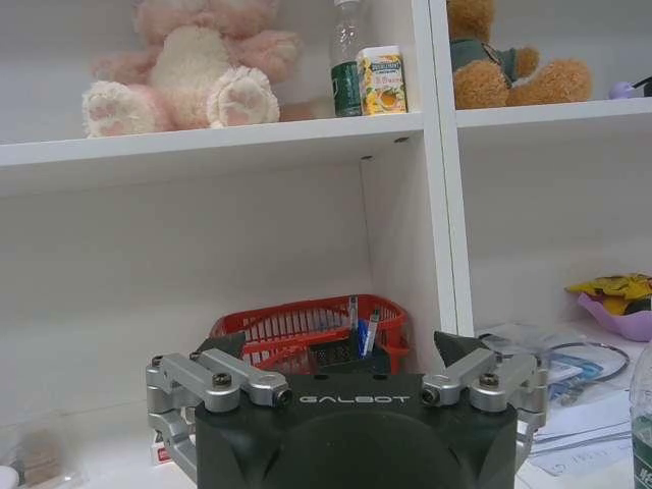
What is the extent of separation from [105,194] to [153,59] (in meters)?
0.21

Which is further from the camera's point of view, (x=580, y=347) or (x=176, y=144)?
(x=580, y=347)

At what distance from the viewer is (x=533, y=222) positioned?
0.70 meters

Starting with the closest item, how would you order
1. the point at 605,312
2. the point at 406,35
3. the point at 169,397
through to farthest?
1. the point at 169,397
2. the point at 406,35
3. the point at 605,312

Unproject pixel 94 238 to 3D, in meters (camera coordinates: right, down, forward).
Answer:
(-0.332, -0.013, 0.574)

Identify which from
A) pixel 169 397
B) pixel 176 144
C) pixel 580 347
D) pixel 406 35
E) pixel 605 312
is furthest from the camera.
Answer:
pixel 605 312

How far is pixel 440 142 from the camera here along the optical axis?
0.41 metres

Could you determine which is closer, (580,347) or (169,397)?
(169,397)

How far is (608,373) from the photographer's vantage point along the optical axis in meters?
0.48

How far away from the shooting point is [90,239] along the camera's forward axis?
573 millimetres

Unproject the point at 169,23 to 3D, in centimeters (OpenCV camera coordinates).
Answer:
(-18.5, -27.1, 47.7)

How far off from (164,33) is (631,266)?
34.43 inches

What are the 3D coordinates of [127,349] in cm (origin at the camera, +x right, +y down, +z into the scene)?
(-29.3, 15.4, 59.4)

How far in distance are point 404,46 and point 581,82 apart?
0.23 metres

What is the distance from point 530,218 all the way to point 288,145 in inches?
19.69

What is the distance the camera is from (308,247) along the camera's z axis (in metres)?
0.63

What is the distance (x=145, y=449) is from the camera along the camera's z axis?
0.47 m

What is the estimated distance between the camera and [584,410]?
0.42 m

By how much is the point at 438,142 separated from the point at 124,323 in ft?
1.65

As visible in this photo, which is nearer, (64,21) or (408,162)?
(408,162)

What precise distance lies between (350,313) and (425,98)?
239mm

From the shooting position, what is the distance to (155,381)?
0.16m

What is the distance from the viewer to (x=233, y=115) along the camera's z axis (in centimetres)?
39.0
